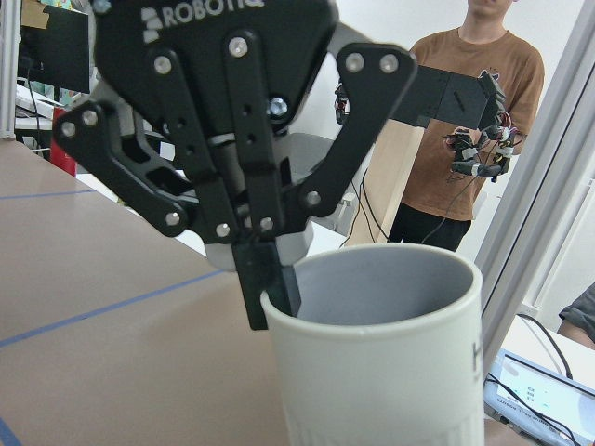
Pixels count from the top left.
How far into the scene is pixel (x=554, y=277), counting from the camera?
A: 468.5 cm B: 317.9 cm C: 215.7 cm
C
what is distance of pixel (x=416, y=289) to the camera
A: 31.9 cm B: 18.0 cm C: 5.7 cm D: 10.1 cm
B
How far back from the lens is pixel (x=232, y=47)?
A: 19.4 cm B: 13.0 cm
B
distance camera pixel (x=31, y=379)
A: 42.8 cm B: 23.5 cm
A
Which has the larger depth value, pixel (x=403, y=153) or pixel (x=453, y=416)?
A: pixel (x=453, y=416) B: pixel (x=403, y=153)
B
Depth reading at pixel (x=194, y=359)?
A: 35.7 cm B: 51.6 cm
B
